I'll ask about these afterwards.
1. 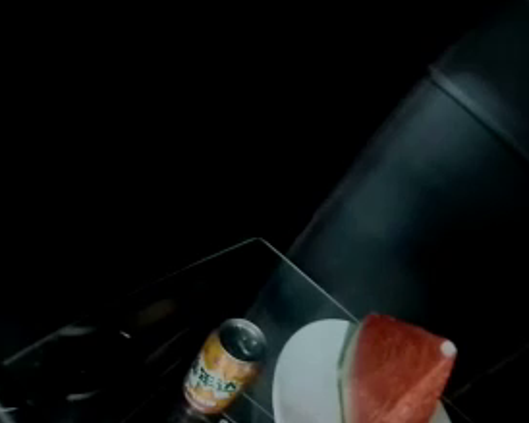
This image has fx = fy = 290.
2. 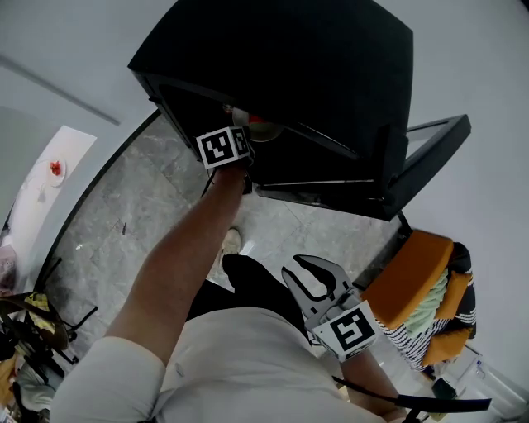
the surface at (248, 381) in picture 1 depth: 27 centimetres
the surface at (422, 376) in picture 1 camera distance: 10 centimetres
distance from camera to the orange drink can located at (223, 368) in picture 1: 26 centimetres
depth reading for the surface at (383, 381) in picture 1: 12 centimetres
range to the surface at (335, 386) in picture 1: 14 centimetres
